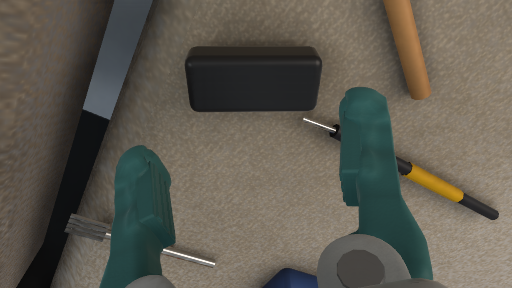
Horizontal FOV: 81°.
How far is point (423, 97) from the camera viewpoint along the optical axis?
0.604 ft

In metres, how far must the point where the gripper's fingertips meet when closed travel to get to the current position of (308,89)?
0.05

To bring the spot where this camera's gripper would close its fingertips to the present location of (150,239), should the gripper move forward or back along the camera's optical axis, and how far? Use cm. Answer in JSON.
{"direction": "back", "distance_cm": 3.0}

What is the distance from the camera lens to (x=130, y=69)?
0.736 feet

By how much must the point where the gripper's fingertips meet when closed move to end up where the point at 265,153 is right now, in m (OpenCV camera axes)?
(0.010, 0.009, 0.094)

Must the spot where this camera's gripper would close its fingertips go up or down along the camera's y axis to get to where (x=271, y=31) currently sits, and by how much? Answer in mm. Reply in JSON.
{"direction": "up", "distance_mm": 60}

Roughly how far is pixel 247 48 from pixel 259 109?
1.27 inches

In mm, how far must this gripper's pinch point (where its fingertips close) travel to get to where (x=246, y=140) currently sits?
87

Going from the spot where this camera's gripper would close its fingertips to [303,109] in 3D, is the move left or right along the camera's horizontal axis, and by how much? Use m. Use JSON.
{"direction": "right", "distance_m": 0.029}

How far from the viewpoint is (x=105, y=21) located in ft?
0.78

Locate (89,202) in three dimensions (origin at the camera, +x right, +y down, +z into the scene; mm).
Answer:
(-151, 53, 272)

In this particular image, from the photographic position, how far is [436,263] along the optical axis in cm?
31.3

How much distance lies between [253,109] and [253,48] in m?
0.03

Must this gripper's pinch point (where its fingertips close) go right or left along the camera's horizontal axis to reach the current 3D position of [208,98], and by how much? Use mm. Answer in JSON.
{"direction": "left", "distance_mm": 22}

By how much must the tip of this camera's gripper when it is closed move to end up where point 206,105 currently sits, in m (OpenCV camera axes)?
(-0.023, -0.018, 0.036)

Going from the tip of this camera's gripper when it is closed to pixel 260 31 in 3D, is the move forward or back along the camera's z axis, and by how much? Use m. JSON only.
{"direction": "forward", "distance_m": 0.044}

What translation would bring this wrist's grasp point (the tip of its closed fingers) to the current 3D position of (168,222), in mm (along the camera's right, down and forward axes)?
(-26, 29, -22)

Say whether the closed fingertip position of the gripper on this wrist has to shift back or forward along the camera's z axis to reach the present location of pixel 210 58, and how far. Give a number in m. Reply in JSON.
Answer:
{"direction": "forward", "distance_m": 0.024}

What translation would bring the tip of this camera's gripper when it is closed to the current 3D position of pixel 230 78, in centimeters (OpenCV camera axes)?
(-1.0, -3.1, 2.8)

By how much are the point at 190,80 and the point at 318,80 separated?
0.07 metres
